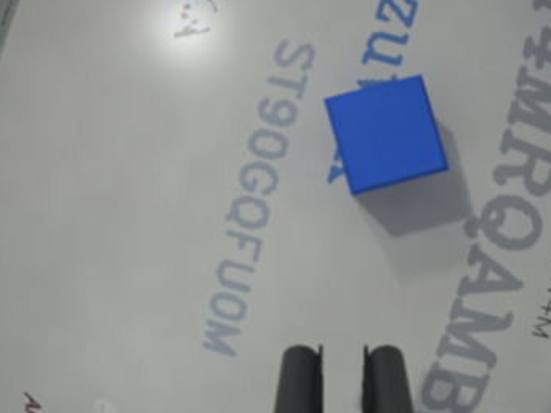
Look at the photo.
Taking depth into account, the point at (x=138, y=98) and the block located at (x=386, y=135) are 10 cm apart.
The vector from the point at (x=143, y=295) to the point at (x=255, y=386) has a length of 6 cm.
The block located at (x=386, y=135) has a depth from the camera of 12 cm.
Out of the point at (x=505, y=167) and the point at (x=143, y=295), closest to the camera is the point at (x=505, y=167).
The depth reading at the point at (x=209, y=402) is 17 cm.
